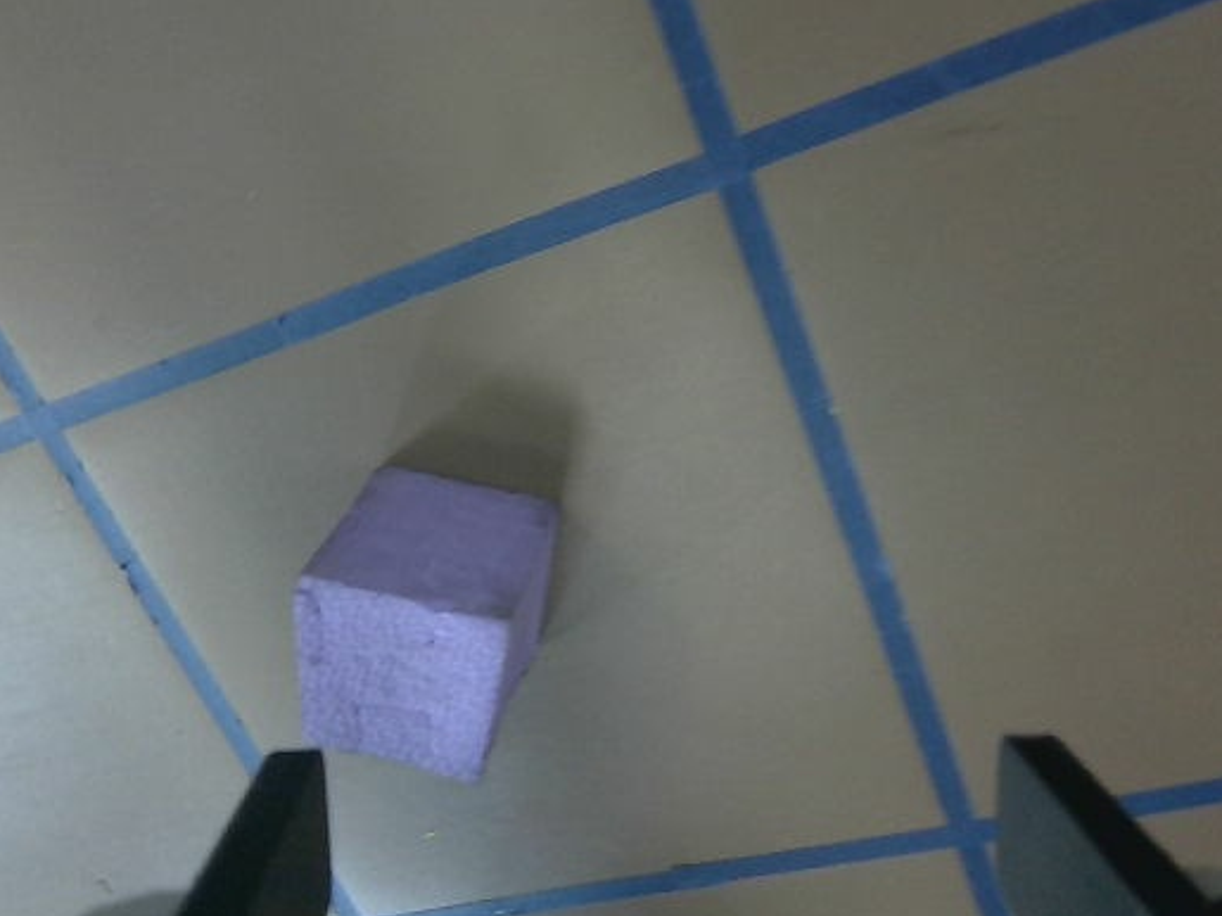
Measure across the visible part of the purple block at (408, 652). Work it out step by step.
True size ≈ 7.9 cm
Edges: (384, 756), (448, 481)
Size in the image = √((448 − 384)² + (756 − 481)²) = 282 px
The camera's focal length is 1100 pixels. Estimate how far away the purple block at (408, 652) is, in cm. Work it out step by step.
Distance from the camera = focal length × true size ÷ size in the image = 1100 × 7.9 ÷ 282 = 30.8 cm
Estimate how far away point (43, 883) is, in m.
0.450
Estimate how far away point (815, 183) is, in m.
0.282
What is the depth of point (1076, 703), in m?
0.332
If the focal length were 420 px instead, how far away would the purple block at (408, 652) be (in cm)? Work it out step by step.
Distance from the camera = focal length × true size ÷ size in the image = 420 × 7.9 ÷ 282 = 11.8 cm
